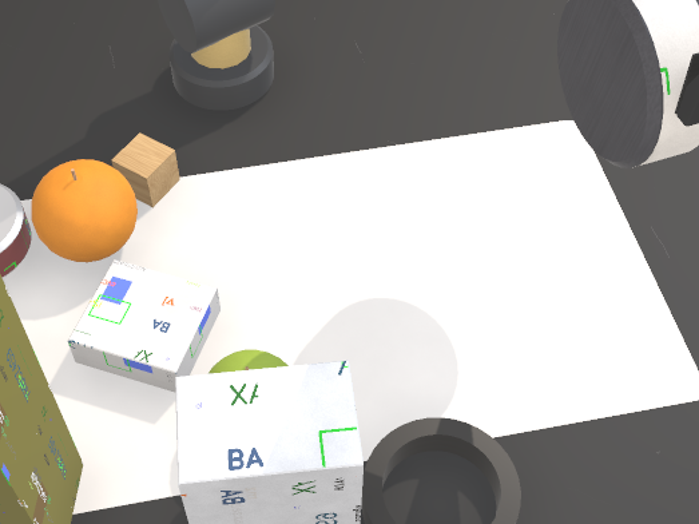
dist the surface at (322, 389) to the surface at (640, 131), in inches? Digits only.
8.2
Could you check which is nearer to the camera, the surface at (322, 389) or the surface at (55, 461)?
surface at (322, 389)
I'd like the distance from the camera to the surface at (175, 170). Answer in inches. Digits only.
32.7
